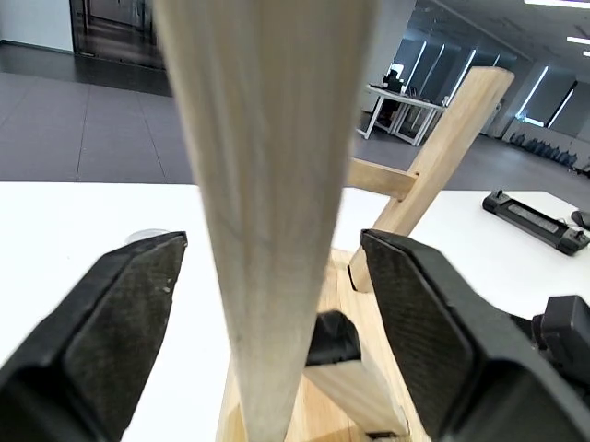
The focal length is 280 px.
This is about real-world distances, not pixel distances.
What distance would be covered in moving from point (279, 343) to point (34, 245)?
1.022 ft

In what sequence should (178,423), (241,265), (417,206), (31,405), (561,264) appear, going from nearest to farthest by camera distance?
(31,405) < (241,265) < (178,423) < (417,206) < (561,264)

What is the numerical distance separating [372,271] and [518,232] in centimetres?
81.0

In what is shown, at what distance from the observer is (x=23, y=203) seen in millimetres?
312

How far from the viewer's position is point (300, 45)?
0.041 metres

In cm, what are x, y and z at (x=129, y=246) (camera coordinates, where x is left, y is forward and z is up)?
(4.4, 7.7, -0.4)

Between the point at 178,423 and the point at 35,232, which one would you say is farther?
the point at 35,232

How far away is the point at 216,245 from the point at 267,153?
28 millimetres

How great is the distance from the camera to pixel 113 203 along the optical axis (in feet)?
1.191

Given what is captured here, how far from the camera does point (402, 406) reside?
0.676ft

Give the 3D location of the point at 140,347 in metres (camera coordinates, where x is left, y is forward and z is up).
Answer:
(0.037, 0.070, -0.029)

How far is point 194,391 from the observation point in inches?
7.86

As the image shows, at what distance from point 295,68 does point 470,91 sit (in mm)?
234

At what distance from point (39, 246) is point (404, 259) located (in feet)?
1.111

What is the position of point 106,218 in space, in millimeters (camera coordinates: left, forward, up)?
(219, 333, 14)

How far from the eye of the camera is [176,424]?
18.0 centimetres

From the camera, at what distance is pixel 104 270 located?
0.217ft

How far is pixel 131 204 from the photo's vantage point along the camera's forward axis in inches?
14.53

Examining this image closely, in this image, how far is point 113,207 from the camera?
355mm

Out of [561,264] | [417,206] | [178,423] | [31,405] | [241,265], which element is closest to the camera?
[31,405]

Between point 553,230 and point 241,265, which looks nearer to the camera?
point 241,265

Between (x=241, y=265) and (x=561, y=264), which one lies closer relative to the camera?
(x=241, y=265)
